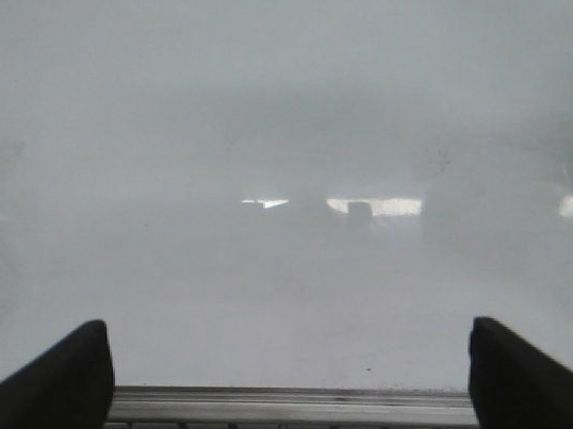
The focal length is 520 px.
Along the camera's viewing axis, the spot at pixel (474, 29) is 27cm out.
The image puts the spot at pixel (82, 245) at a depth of 29cm.
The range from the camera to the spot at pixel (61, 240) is 29cm.
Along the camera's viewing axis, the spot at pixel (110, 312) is 30cm out.
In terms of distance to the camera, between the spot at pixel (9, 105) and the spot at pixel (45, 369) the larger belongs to the spot at pixel (9, 105).
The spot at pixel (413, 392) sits 29cm from the camera.
